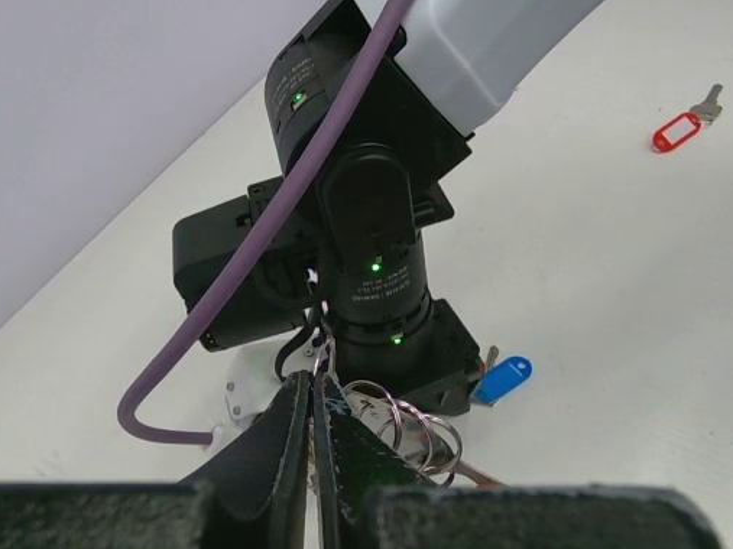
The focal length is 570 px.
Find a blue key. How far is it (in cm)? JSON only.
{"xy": [511, 372], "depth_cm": 42.0}
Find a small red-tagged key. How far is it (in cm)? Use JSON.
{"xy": [684, 126], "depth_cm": 50.6}
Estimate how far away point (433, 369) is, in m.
0.33
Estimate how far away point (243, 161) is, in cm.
70.9
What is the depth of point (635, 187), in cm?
49.2
